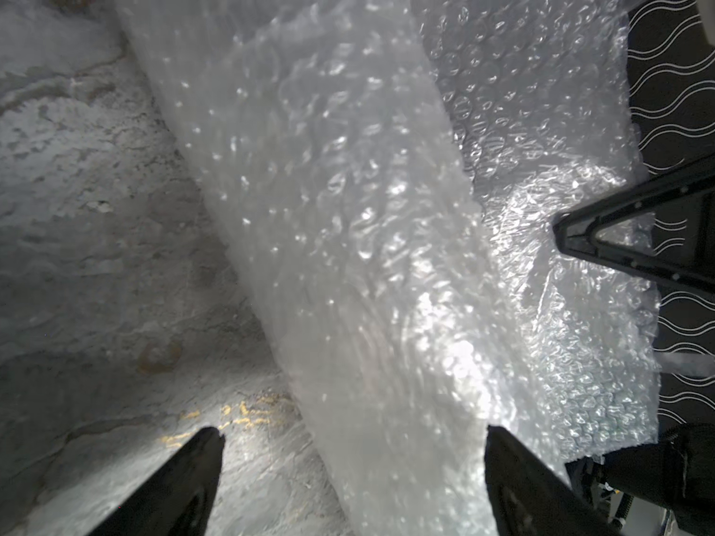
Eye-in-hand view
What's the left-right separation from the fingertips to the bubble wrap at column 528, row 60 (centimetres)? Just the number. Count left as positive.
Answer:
-8.7
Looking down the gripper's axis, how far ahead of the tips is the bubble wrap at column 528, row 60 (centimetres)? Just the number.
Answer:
12.7
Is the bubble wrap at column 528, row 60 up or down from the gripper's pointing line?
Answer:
up
